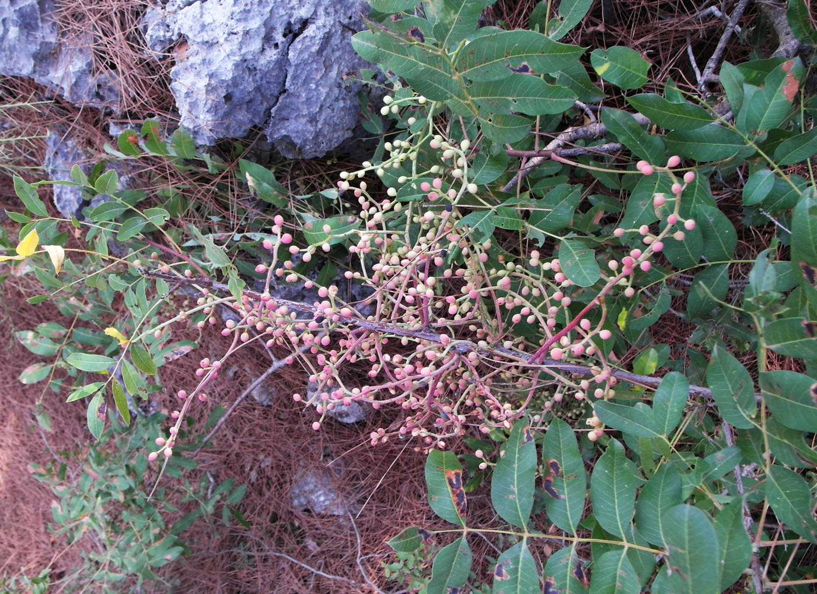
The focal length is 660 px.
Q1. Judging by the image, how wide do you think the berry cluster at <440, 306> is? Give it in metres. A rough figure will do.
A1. 0.16 m

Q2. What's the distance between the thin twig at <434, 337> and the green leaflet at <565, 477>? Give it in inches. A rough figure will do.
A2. 3 in

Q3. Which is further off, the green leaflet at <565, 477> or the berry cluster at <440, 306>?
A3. The berry cluster

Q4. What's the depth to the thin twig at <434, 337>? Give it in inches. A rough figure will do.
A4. 12 in

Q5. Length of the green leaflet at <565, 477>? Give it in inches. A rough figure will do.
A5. 2 in

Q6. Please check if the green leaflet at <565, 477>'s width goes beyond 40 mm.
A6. No

